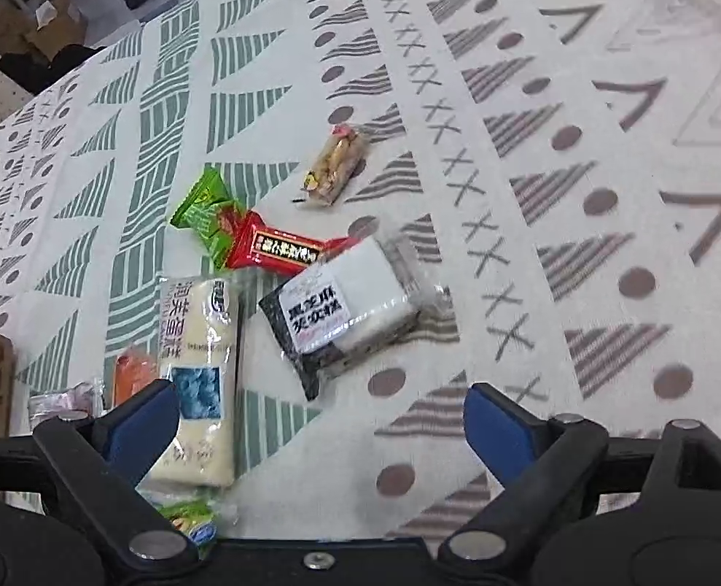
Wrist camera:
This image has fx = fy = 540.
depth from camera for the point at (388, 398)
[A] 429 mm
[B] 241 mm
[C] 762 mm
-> [B]
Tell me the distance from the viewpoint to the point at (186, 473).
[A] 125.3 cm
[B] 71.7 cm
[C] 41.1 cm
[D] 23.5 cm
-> [D]
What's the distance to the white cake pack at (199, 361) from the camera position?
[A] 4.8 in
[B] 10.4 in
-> [B]
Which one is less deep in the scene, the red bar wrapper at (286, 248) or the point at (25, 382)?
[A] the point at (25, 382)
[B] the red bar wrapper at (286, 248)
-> [B]
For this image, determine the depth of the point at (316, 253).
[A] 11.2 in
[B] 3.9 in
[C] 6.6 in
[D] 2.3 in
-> [A]
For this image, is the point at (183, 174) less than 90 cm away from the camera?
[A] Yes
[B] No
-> [A]
